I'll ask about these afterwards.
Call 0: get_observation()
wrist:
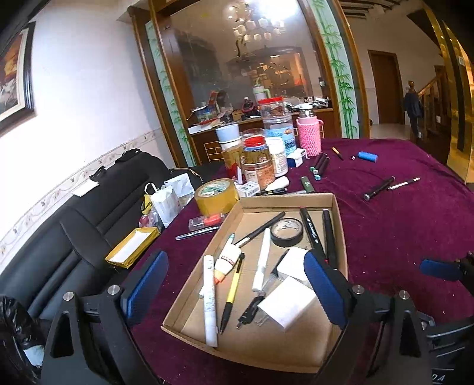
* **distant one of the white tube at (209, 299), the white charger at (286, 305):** the white tube
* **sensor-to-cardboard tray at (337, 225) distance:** 258 mm
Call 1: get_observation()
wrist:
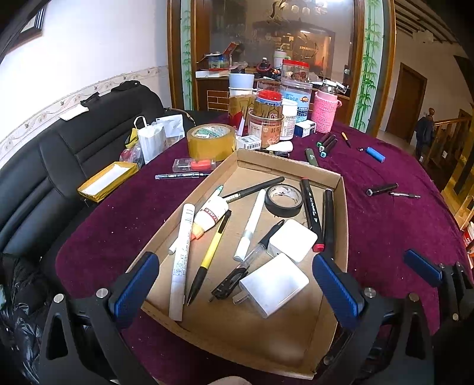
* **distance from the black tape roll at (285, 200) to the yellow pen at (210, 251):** 138 mm
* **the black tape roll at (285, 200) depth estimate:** 273 mm
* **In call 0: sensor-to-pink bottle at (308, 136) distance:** 566 mm
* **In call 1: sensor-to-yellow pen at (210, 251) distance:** 211 mm
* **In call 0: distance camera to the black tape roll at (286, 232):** 307 mm
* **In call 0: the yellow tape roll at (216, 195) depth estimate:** 422 mm
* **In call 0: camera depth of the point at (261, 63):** 1151 mm
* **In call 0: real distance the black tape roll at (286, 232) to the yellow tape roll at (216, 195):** 189 mm
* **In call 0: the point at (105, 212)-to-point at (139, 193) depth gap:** 271 mm
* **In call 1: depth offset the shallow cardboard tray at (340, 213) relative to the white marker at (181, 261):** 48 mm
